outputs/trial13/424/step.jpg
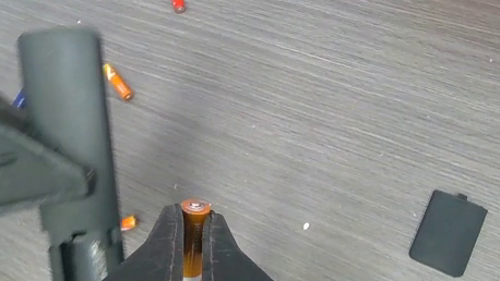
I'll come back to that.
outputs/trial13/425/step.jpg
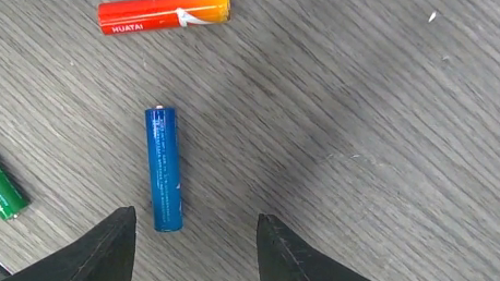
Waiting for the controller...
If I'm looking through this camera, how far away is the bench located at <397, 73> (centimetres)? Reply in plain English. About 13.7cm from the camera.
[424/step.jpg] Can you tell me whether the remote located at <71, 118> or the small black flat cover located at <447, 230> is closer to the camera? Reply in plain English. The remote is nearer the lens.
